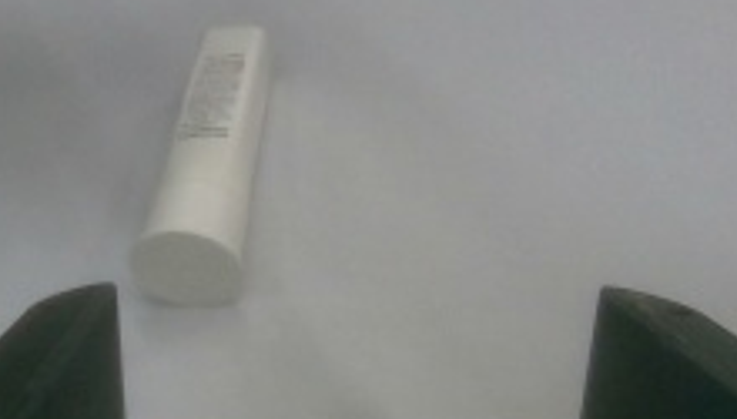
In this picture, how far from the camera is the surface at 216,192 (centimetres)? 17.1 cm
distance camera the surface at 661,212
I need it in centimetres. 19.0 cm
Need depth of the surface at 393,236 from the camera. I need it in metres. 0.188 m
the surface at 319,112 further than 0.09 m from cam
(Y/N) Y
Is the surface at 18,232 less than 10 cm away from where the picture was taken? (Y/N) N
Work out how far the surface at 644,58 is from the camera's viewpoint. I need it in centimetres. 23.3 cm
